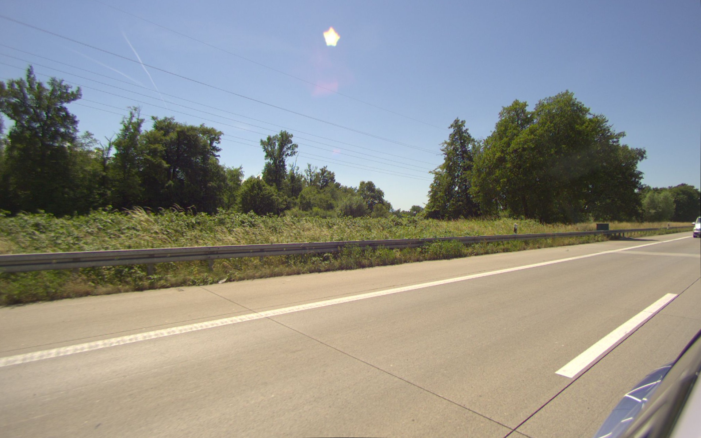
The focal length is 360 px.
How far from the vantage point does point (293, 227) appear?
13.7 metres

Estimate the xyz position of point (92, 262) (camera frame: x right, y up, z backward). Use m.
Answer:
(-5.03, -0.92, -7.20)

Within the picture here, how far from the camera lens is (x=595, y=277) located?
9101mm

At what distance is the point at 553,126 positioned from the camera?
32482 millimetres

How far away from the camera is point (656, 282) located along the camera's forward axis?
27.0ft

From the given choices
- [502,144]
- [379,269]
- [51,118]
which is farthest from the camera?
[51,118]

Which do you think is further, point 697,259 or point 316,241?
point 697,259

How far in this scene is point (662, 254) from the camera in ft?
48.4

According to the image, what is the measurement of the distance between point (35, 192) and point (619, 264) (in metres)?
85.1

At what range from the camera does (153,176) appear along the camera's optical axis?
79766 mm

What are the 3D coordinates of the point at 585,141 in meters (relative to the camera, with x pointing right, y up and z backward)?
(22.81, 6.77, -34.50)

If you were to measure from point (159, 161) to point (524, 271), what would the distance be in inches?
3118

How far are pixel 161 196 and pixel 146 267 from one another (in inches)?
2980

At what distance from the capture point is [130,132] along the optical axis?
71.6 m

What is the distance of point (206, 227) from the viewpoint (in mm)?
11664

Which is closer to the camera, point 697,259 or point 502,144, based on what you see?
point 697,259

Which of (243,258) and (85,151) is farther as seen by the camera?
(85,151)

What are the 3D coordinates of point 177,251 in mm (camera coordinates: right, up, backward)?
(-3847, -811, -8288)

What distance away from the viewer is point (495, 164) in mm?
37989

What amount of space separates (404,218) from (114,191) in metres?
72.8

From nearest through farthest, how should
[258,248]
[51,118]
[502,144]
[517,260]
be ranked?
[258,248] < [517,260] < [502,144] < [51,118]

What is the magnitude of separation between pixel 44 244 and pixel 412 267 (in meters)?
9.20

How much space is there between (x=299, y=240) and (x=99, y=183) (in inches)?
3000
